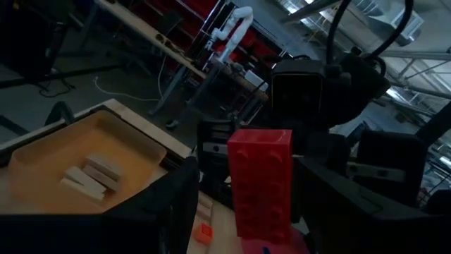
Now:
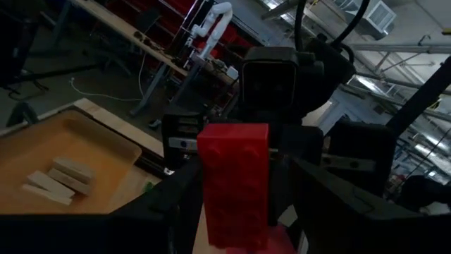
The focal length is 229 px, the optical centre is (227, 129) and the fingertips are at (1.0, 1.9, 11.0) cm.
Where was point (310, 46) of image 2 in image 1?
[344, 61]
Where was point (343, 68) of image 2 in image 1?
[377, 83]
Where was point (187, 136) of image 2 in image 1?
[219, 141]
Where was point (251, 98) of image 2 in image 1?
[280, 107]
